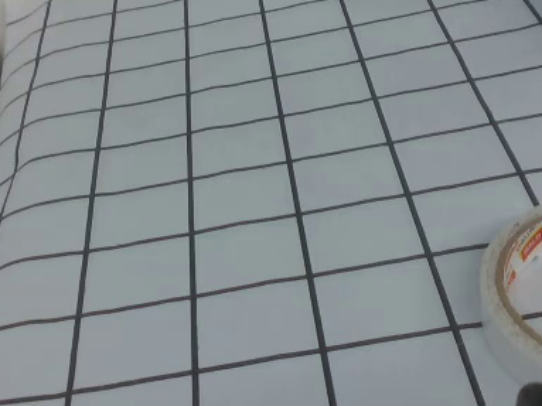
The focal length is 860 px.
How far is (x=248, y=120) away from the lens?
43.0 cm

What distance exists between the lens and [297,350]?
0.309 m

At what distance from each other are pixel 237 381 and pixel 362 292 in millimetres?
60

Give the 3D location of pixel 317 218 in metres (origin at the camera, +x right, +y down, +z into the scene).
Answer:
(0.020, 0.007, 0.363)

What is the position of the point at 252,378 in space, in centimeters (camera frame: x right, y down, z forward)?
(-0.6, 6.2, 30.1)

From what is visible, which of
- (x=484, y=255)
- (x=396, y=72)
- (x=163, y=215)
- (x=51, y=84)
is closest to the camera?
(x=484, y=255)

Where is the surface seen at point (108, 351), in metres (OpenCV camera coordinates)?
(-0.061, 0.056, 0.321)

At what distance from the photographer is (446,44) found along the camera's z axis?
0.455 m

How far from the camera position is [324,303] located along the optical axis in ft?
1.063

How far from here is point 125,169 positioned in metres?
0.413

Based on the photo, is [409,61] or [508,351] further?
[409,61]

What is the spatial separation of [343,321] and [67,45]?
0.959ft

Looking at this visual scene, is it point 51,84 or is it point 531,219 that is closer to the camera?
point 531,219

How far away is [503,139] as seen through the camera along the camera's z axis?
15.14 inches

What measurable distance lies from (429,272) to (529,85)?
134 millimetres

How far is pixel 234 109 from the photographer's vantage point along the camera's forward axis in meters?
0.440

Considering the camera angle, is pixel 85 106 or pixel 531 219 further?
pixel 85 106

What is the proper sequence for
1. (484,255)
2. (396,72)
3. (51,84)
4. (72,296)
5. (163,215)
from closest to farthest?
(484,255) → (72,296) → (163,215) → (396,72) → (51,84)

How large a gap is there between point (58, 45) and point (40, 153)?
11.7 cm

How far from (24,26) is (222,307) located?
0.307 meters

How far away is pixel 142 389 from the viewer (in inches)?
11.98

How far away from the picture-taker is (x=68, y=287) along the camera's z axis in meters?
0.353
